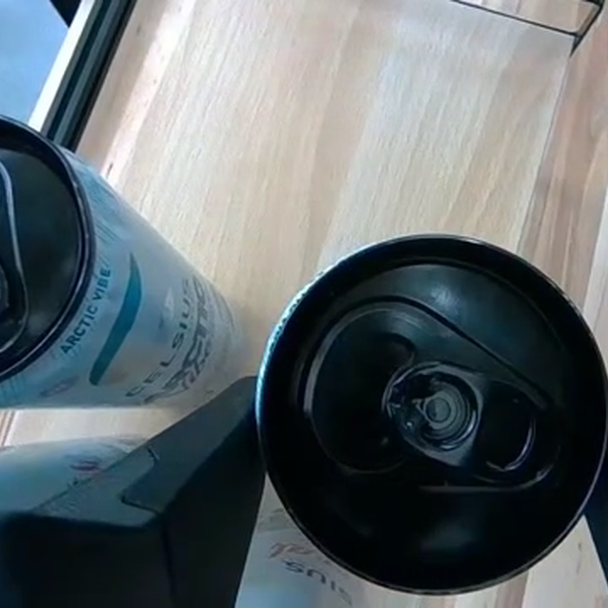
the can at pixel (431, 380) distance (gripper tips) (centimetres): 2.1
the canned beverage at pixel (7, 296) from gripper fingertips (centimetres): 7.7
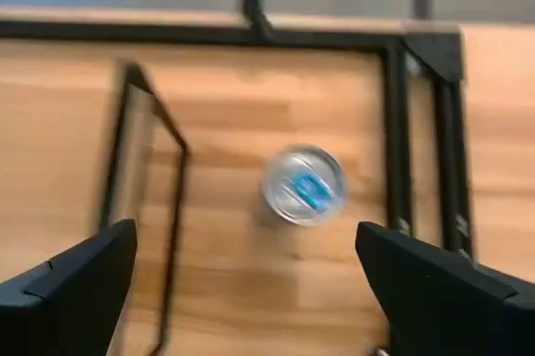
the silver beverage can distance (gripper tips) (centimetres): 10.2
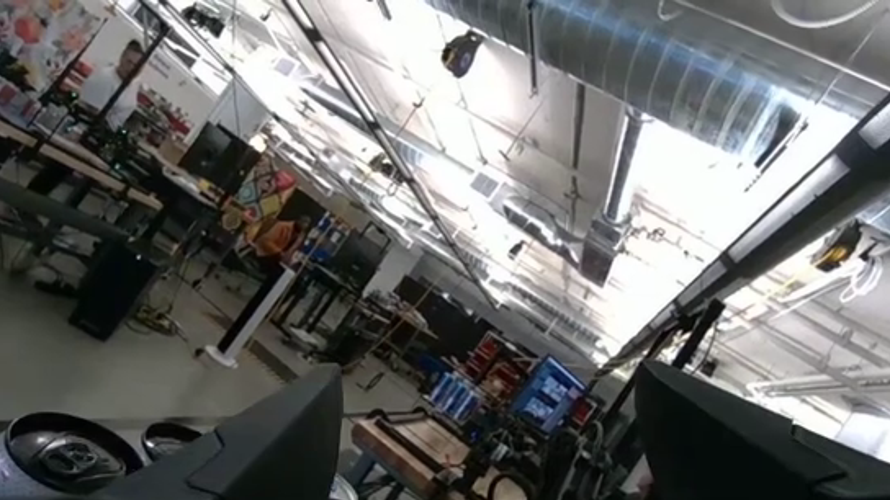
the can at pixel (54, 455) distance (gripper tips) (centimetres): 19.0
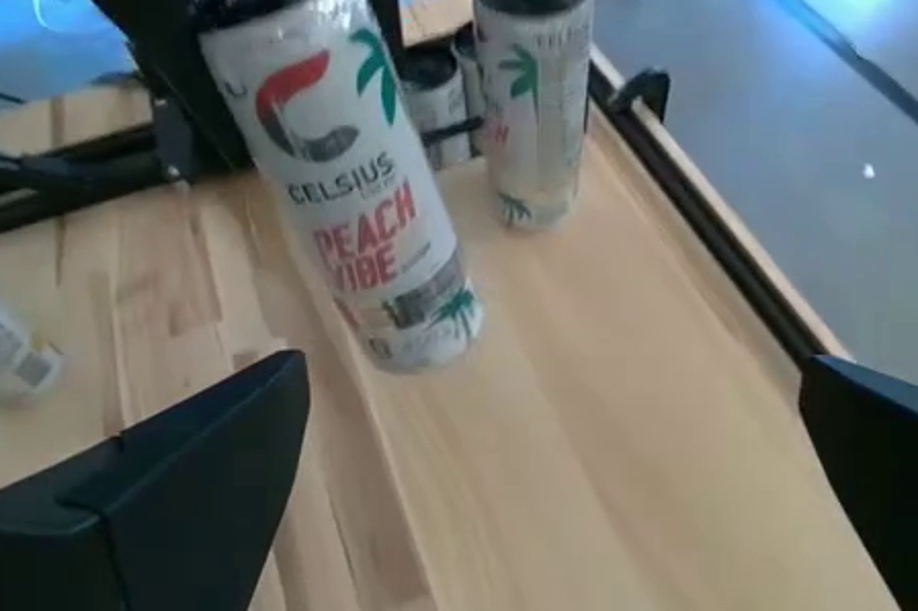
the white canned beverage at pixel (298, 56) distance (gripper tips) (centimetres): 13.8
